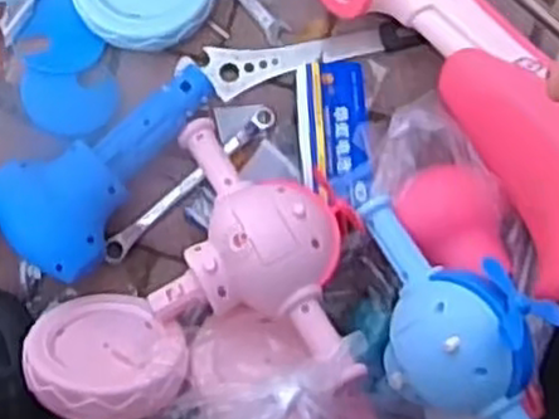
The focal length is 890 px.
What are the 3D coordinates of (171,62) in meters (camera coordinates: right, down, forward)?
(-0.110, -0.150, 0.898)

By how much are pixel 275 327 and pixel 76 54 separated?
12.92 inches

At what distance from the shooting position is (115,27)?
0.85m

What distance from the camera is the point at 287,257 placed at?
77.4cm

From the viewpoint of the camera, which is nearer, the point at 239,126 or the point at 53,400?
the point at 53,400

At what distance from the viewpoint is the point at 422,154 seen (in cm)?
85.2

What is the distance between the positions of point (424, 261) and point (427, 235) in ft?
0.14

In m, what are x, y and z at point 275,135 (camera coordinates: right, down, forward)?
(-0.005, -0.074, 0.891)

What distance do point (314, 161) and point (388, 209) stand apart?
0.09 metres

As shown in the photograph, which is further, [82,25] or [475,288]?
[82,25]

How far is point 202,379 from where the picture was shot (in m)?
0.78

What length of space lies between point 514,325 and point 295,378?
0.18 meters

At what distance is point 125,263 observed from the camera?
2.820ft

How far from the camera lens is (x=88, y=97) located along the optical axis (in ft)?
2.83

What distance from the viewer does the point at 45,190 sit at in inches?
31.67

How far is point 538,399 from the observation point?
2.779 feet

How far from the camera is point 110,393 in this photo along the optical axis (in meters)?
0.74

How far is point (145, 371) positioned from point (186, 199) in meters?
0.20

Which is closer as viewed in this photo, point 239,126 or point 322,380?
point 322,380

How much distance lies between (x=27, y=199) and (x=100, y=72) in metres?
0.15

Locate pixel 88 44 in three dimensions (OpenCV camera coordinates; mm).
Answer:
(-189, -163, 865)
